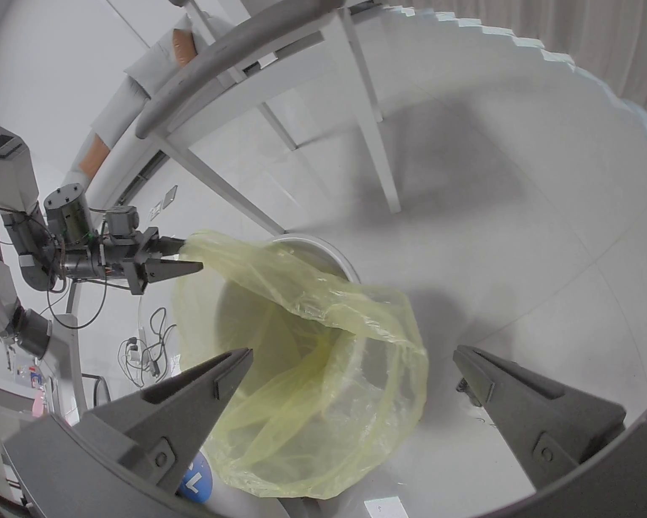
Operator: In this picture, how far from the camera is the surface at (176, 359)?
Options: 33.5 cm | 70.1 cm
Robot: 70.1 cm
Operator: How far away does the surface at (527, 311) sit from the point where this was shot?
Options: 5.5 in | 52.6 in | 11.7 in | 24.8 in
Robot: 11.7 in
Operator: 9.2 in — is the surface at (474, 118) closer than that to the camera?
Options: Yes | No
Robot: No
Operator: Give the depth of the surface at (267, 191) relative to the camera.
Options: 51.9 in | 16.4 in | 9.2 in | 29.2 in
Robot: 29.2 in
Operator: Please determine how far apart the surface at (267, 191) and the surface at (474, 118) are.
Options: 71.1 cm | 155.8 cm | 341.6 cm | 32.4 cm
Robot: 71.1 cm
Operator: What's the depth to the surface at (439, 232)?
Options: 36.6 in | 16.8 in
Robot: 16.8 in
